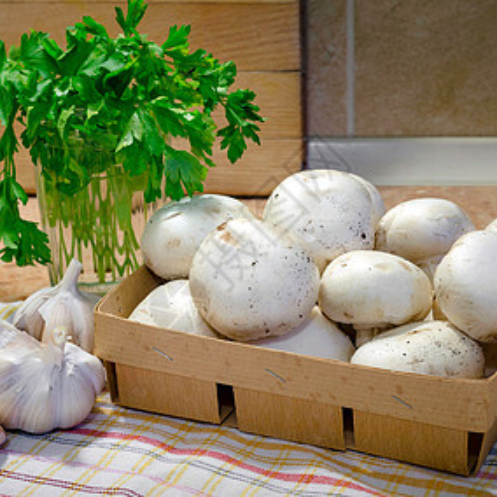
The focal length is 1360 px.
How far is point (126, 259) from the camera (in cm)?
82.3
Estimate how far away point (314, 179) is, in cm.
73.8
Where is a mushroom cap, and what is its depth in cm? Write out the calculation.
Pixel: (252, 280)
Opposite edges: (193, 259), (314, 303)
Apparent span = √((314 − 193)² + (303 − 259)²) = 129 px
Real span ≈ 6.4 cm
Depth = focal length × real span / apparent span = 1360 × 6.4 / 129 = 67.5 cm
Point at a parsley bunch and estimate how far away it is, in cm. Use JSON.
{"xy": [86, 118], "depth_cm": 74.7}
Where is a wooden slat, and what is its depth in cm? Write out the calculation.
Pixel: (289, 419)
Opposite edges: (237, 406), (343, 433)
Apparent span = √((343 − 237)² + (433 − 406)²) = 109 px
Real span ≈ 5.5 cm
Depth = focal length × real span / apparent span = 1360 × 5.5 / 109 = 68.6 cm
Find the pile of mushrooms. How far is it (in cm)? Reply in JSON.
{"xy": [359, 275], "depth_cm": 67.7}
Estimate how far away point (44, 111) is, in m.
0.740
